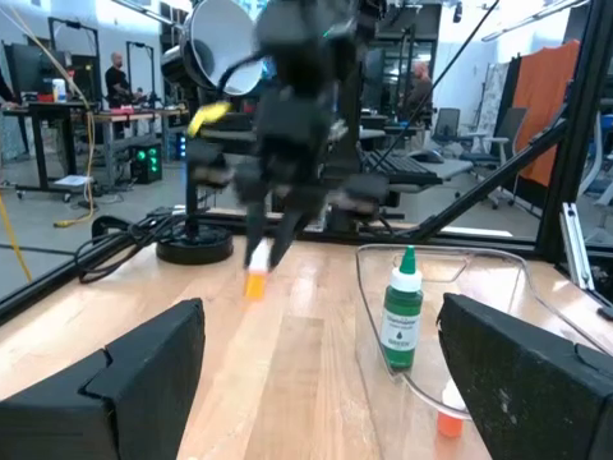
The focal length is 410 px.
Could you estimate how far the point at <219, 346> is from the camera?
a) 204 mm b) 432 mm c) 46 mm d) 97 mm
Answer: b)
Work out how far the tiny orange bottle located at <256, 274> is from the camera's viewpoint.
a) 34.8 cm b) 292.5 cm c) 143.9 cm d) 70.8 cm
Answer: a)
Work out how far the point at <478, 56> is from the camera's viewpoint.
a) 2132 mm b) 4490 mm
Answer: b)
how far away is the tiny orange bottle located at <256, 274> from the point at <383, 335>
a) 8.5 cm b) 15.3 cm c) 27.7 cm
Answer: b)
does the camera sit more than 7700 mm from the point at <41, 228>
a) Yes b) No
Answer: b)
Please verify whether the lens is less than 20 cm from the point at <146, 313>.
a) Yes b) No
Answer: b)
